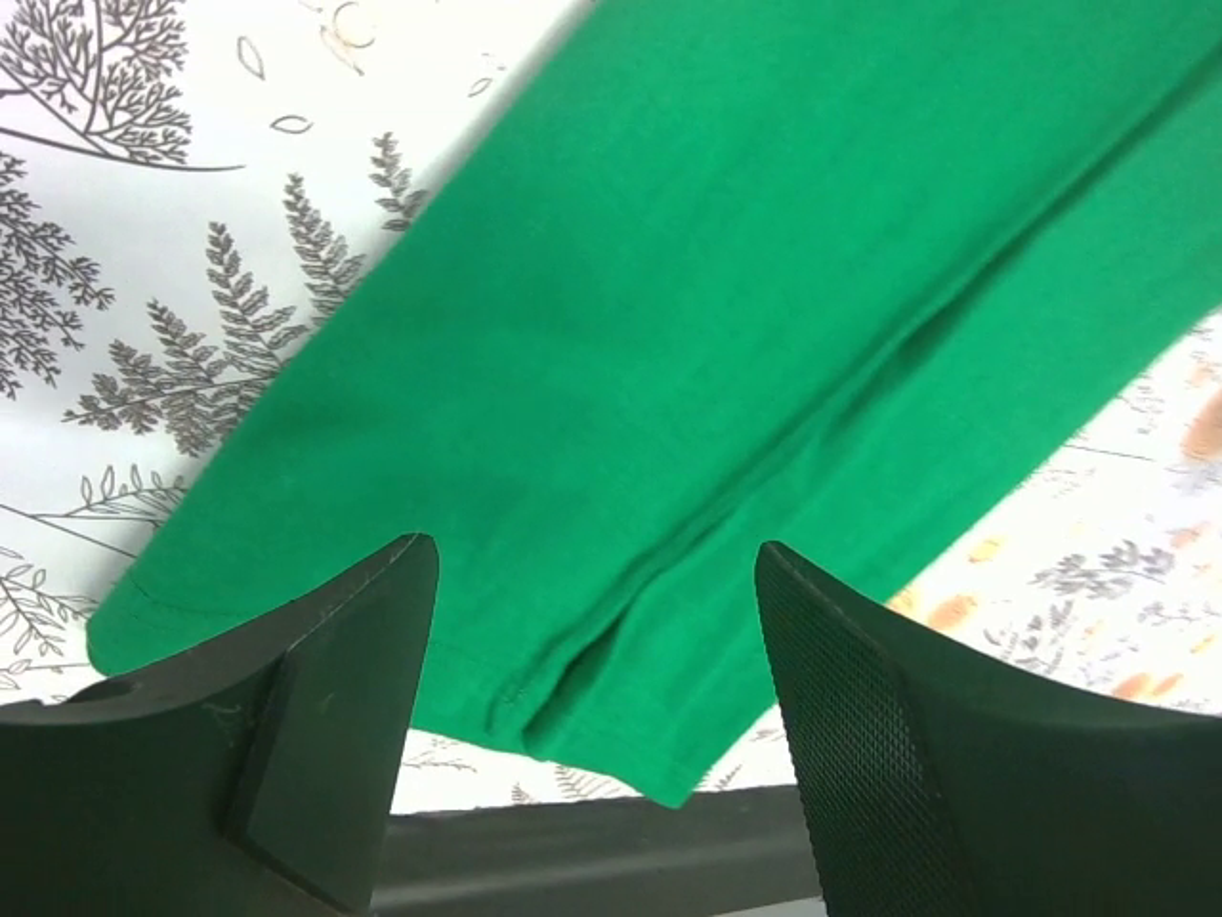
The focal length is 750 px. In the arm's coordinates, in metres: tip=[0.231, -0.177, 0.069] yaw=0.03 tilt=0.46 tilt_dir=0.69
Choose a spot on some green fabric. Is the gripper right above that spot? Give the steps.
Green fabric: pixel (787, 268)
Spot straight below the gripper: (514, 421)
Offset right in the picture ≈ 0.072 m
Offset up in the picture ≈ 0.034 m
Picture right, in the arm's axes = (cos(yaw), sin(yaw)) = (cos(0.03), sin(0.03)) = (1.000, 0.030)
Picture up, in the arm's axes = (-sin(yaw), cos(yaw)) = (-0.030, 1.000)
Move = offset right × picture right + offset up × picture up = 0.072 × (1.000, 0.030) + 0.034 × (-0.030, 1.000) = (0.071, 0.036) m
New position = tip + move = (0.231, -0.177) + (0.071, 0.036) = (0.302, -0.141) m
Distance to move = √(0.071² + 0.036²) = 0.080 m
Lined up (within 0.02 m)? 0.080 ≥ 0.02, so no
